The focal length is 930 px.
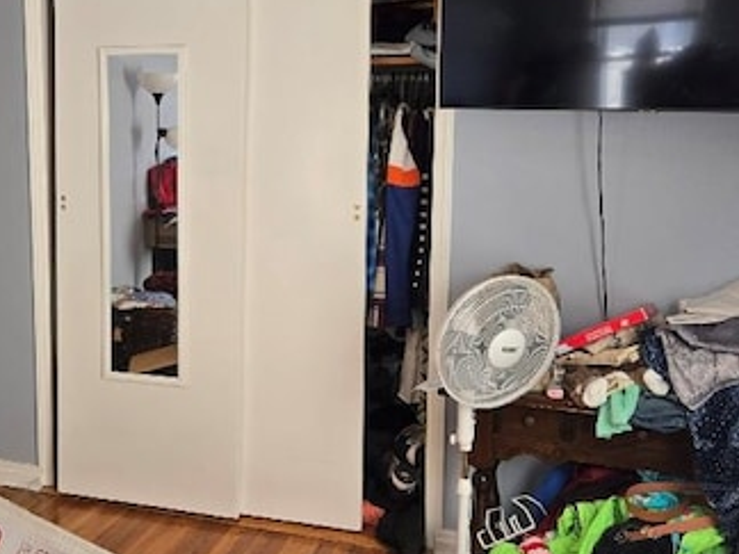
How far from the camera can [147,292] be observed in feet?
10.5

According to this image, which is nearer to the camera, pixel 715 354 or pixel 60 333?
pixel 715 354

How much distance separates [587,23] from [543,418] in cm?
104

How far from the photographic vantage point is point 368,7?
9.62ft

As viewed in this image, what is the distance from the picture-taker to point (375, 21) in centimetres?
320

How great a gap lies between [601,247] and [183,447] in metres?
1.56

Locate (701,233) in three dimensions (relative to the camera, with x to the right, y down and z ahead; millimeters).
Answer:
(915, -126, 2743)

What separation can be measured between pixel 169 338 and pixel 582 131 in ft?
5.00

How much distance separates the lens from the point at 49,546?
182cm

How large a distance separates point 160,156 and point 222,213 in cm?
29

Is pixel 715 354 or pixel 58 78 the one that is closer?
pixel 715 354

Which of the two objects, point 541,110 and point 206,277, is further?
point 206,277

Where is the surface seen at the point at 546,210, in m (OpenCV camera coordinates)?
(0.51, -0.20, 2.84)

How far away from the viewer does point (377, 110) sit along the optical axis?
3.15 m

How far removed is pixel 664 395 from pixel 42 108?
2171mm

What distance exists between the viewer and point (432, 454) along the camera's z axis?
3049 millimetres

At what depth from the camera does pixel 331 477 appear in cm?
324

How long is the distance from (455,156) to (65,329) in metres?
1.53

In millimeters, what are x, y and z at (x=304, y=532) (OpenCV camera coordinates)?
(-230, 872, 3235)

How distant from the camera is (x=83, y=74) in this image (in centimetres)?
309

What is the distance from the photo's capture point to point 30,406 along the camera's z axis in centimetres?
335
